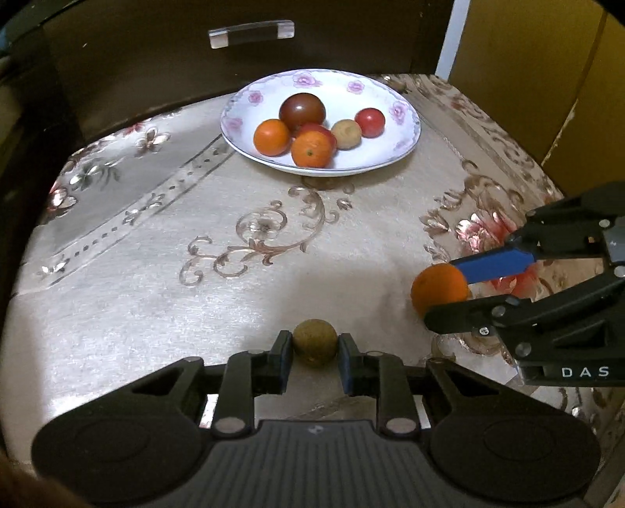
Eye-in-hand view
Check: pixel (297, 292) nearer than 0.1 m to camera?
no

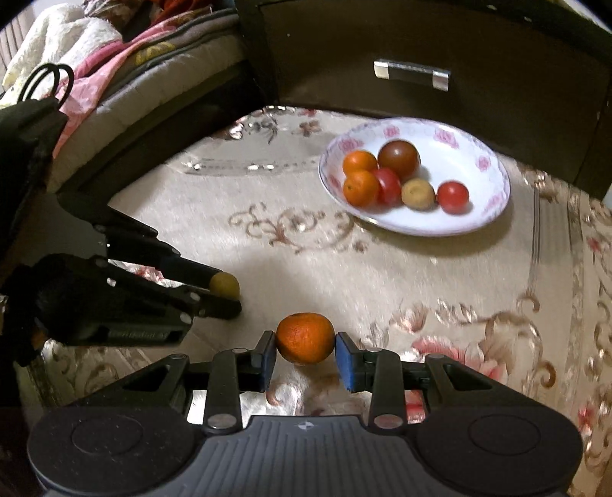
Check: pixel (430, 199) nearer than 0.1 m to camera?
no

